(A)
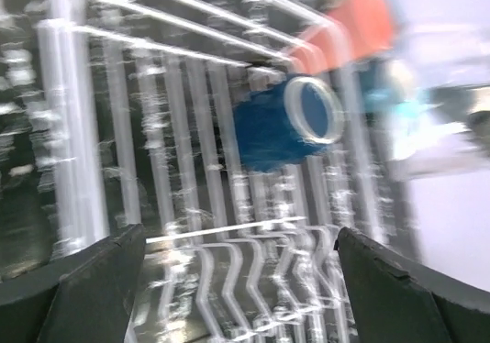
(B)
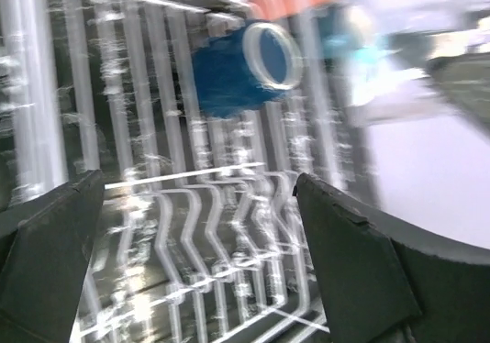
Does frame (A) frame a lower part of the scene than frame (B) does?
No

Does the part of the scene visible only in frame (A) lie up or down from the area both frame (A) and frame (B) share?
Up

